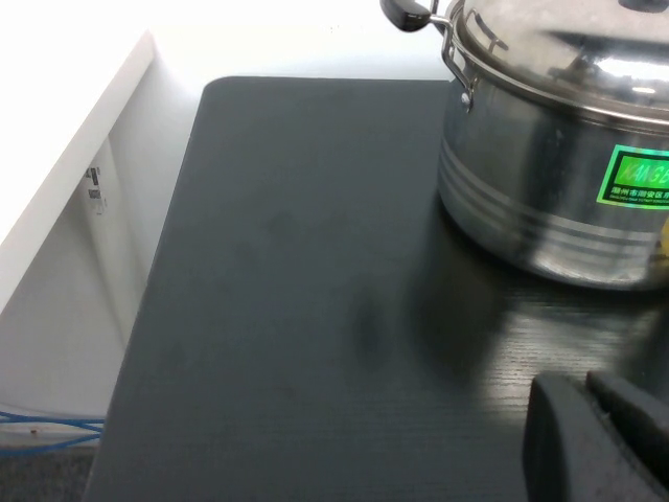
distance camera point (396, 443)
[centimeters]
29.4 centimeters

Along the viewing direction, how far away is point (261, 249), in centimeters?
40.0 centimeters

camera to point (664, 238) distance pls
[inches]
13.7 inches

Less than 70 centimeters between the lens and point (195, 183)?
yes

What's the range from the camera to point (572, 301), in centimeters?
37.0 centimeters

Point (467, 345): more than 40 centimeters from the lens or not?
no

